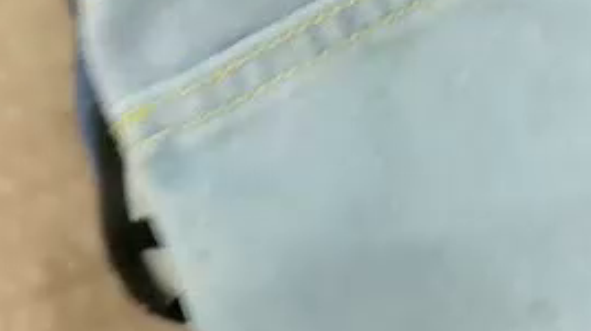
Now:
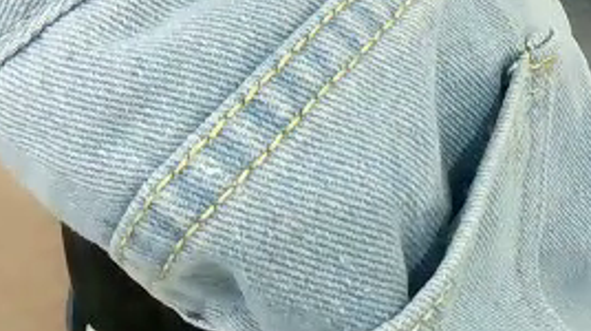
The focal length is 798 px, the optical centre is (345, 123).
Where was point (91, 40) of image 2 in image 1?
moved
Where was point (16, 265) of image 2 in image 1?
out of view
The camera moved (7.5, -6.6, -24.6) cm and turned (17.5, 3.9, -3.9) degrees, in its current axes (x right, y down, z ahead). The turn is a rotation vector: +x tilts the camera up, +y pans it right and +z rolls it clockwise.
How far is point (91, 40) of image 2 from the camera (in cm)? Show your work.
Match in image 1: it moved, so can't triangulate
Depth ≈ 10.3 cm
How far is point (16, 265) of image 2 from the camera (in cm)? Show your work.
Match in image 1: out of view, so can't triangulate
Depth ≈ 51.1 cm
